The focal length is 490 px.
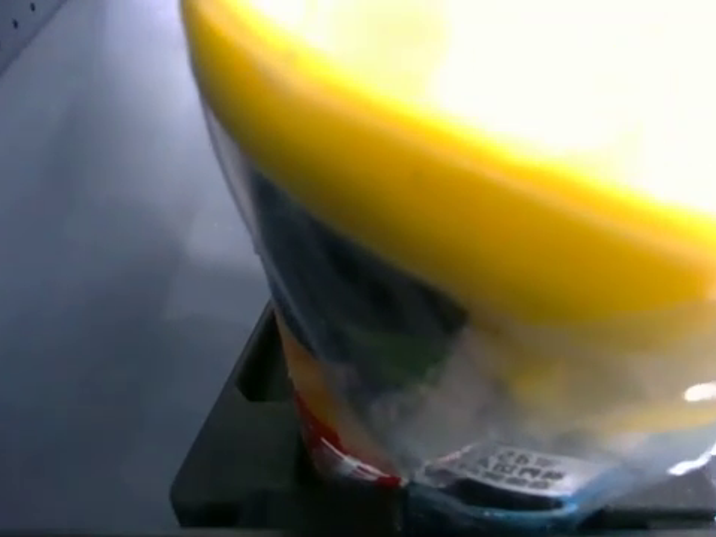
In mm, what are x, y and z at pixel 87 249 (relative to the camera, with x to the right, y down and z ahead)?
(-139, -9, 256)

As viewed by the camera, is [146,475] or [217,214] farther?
[217,214]

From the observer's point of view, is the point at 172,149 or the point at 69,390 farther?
the point at 172,149

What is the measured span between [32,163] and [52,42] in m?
0.131

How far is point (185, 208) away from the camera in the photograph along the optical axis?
27.8 centimetres

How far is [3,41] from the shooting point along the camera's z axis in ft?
1.111

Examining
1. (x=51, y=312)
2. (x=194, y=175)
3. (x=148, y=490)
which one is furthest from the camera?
(x=194, y=175)

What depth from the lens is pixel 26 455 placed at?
195 mm

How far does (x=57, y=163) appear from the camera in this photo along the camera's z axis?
0.291m

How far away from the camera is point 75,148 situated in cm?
29.9

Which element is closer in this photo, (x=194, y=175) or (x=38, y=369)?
(x=38, y=369)

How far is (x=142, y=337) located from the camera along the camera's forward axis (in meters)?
0.229

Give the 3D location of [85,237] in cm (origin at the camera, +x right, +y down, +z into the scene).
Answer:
(-14.3, -1.6, 26.0)

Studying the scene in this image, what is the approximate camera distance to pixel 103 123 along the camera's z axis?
314 mm

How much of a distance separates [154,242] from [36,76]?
0.177 m

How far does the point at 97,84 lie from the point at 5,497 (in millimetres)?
263

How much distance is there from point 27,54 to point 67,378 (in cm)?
26.4

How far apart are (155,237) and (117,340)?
6.1 centimetres

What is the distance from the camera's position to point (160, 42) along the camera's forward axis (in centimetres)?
37.3

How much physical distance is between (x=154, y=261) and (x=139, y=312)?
30 mm

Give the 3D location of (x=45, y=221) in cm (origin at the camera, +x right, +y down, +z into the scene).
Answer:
(-16.6, -2.5, 26.4)

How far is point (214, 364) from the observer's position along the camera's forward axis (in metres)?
0.224

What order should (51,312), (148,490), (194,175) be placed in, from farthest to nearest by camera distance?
(194,175), (51,312), (148,490)
